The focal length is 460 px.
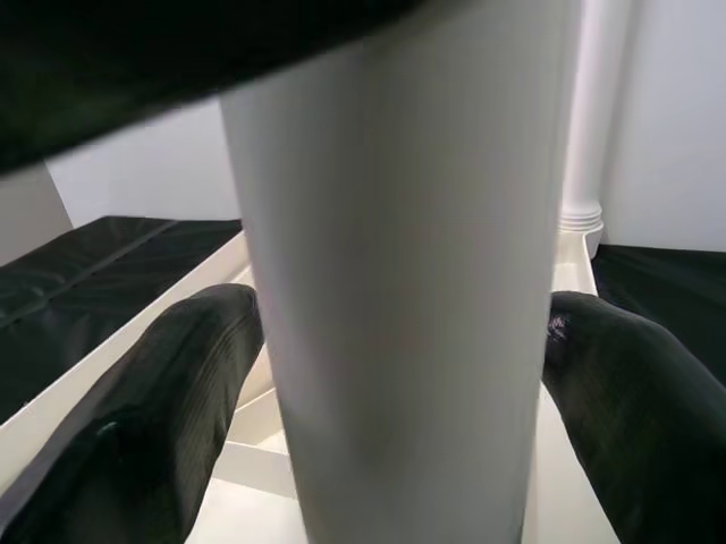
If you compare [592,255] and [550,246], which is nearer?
[550,246]

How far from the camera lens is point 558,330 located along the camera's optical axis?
0.08m

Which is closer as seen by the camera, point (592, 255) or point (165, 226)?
point (592, 255)

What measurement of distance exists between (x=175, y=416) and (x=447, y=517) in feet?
0.14

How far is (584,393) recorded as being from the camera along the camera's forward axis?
0.07 metres

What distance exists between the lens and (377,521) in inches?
2.79

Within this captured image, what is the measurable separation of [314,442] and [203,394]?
0.02 meters

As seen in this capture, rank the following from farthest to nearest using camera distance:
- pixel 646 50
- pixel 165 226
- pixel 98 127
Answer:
pixel 165 226
pixel 646 50
pixel 98 127

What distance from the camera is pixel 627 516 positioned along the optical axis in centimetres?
6.3

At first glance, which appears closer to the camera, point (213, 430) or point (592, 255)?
point (213, 430)

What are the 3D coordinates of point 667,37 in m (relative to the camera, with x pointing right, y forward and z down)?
(0.240, 0.354, -0.180)

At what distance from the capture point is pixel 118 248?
71.6 cm

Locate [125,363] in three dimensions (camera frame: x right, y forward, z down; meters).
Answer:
(-0.033, 0.064, 0.014)

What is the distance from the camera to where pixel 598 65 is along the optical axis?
0.37 meters

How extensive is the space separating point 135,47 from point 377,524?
74mm

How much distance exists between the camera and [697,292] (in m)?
0.39

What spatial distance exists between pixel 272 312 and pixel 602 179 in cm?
41.2

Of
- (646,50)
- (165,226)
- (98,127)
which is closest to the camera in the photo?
(98,127)

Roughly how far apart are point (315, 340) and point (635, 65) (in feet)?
1.38

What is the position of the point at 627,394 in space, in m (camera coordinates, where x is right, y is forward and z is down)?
(0.038, 0.065, 0.019)

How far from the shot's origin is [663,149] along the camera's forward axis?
15.12 inches

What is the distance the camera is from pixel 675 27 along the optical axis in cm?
35.0
